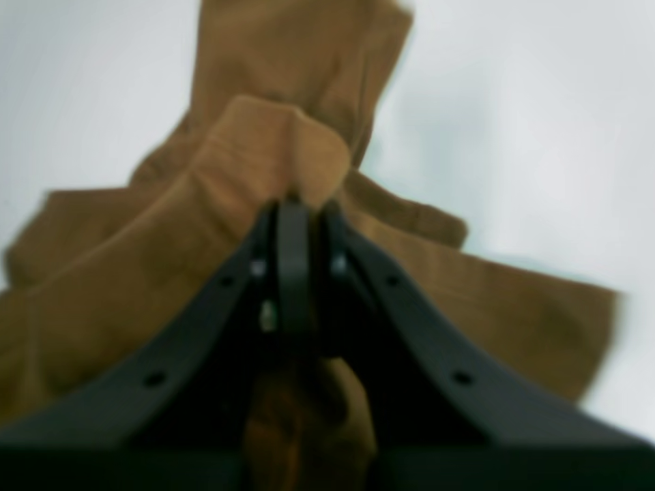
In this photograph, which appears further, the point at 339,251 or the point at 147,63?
the point at 147,63

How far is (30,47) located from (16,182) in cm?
13.6

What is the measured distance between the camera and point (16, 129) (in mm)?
302

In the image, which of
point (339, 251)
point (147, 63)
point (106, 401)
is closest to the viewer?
point (106, 401)

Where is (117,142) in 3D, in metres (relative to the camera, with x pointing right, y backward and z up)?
(-0.156, -0.270, 0.076)

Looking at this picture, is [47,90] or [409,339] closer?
[409,339]

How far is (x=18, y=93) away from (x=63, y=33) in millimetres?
66

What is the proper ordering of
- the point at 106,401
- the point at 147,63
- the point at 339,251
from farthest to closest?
1. the point at 147,63
2. the point at 339,251
3. the point at 106,401

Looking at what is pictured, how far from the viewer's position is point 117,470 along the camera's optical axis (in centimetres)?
3.7

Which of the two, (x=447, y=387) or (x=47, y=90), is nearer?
(x=447, y=387)

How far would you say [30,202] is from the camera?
0.276 m

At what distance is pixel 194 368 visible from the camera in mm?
60

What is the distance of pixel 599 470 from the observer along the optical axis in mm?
40

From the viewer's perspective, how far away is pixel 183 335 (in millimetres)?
68

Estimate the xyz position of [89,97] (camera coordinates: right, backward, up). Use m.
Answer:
(-0.190, -0.288, 0.118)

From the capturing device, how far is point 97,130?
0.912 feet

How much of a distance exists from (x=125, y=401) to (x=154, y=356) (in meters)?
0.011

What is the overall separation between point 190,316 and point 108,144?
25.8 centimetres

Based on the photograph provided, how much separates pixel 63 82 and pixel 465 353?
1.219 feet

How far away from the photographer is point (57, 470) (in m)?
0.037

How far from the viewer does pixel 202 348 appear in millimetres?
65

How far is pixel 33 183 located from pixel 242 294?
11.73 inches

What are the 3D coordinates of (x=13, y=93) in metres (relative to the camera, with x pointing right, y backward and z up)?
(-0.278, -0.315, 0.135)
